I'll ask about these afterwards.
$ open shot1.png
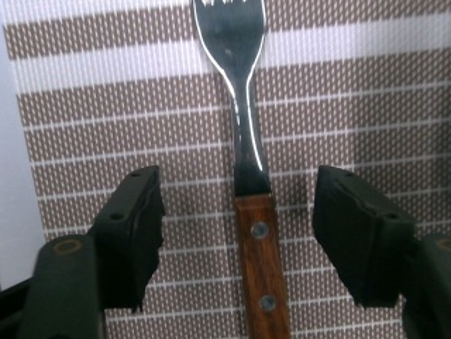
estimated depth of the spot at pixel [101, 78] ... 0.103 metres
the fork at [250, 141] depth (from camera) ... 0.108 metres
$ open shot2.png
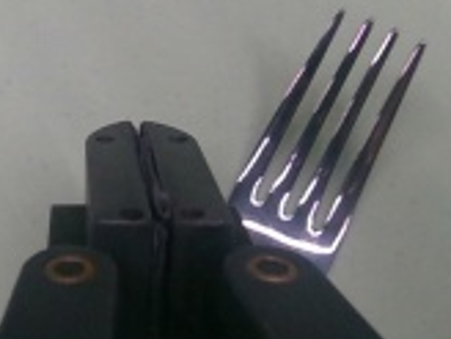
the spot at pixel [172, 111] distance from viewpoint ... 0.141 metres
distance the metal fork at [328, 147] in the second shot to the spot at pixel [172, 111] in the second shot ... 0.036 metres
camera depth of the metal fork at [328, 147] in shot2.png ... 0.144 metres
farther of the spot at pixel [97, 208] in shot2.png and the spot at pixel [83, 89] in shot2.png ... The spot at pixel [83, 89] in shot2.png
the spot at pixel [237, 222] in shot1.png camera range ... 0.098 metres
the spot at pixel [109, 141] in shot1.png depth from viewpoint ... 0.107 metres
